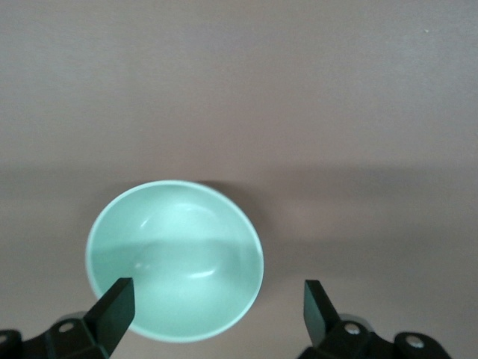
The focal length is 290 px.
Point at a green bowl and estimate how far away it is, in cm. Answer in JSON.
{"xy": [176, 235], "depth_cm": 26.2}
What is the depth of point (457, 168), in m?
0.250
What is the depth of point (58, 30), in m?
0.232
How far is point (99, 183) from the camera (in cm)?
25.9
